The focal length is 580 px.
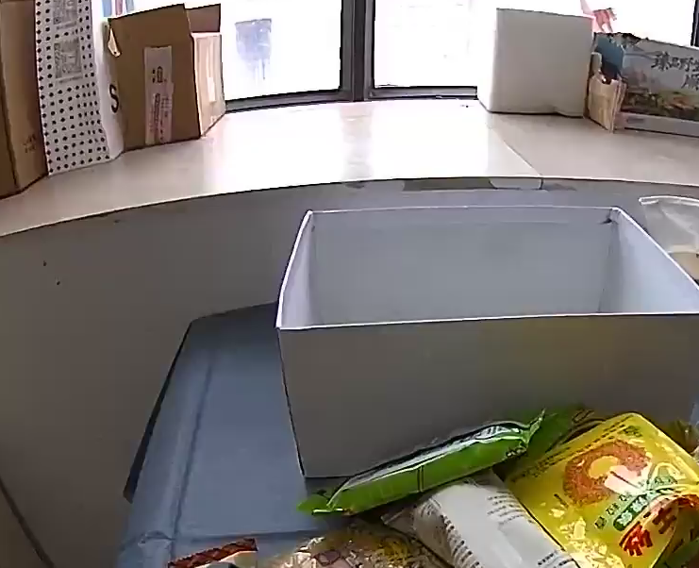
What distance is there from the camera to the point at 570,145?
70.8 centimetres

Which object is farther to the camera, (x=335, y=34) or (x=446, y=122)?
(x=335, y=34)

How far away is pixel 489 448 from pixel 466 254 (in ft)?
0.89

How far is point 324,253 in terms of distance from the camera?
0.54 m

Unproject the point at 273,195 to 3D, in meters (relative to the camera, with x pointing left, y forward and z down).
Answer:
(0.078, 0.575, -0.089)

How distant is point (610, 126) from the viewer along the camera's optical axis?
0.81 m

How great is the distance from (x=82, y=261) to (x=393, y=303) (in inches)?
13.60

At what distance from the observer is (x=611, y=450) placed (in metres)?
0.27

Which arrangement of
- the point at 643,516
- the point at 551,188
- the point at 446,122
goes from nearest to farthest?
1. the point at 643,516
2. the point at 551,188
3. the point at 446,122

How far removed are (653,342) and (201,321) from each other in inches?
17.96

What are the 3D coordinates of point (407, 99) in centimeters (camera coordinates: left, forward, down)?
(-9.3, 106.0, -35.0)

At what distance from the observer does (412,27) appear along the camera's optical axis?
1044 millimetres

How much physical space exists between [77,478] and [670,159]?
0.91 m

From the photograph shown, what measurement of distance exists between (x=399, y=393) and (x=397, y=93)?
0.84m

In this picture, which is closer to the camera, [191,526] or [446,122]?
[191,526]

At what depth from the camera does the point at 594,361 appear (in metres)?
0.34

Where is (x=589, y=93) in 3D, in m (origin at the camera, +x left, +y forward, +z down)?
(-0.371, 0.867, -0.329)

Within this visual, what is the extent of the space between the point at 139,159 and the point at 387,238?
0.45 metres

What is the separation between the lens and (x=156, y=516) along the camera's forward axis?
37.0 cm

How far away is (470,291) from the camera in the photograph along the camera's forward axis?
1.784 ft

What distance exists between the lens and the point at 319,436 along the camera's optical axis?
0.38 meters

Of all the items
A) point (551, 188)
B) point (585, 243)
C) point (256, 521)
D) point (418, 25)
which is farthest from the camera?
point (418, 25)
